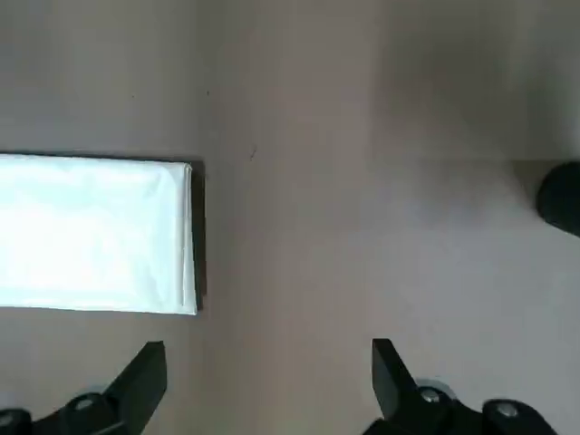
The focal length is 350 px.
**Question:** quick q: the spot at pixel (x=117, y=111) farther from cam than the spot at pixel (x=271, y=397)?
**Answer:** no

**Question:** Find the depth of the spot at pixel (x=528, y=237). Reply in plain English.
**Answer:** 0.505 m.

**Question:** i need the depth for the spot at pixel (x=425, y=176)
Reply in plain English.
**Answer:** It's about 0.488 m away.

**Question:** How far is the spot at pixel (x=276, y=330) from where the picture was taken? Reply in plain English.
**Answer:** 0.554 m, roughly.

**Question:** Distance from the spot at pixel (x=528, y=237) to the spot at pixel (x=117, y=111)? Reply in plain English.
**Answer:** roughly 0.611 m

**Question:** How long would a straight line from the spot at pixel (x=271, y=397) to the spot at pixel (x=170, y=123) be? Reply in plain English.
**Answer:** Straight line: 0.462 m.

**Question:** I'd like the distance from the camera to the spot at pixel (x=117, y=24). Reply in plain English.
**Answer:** It's about 0.453 m away.

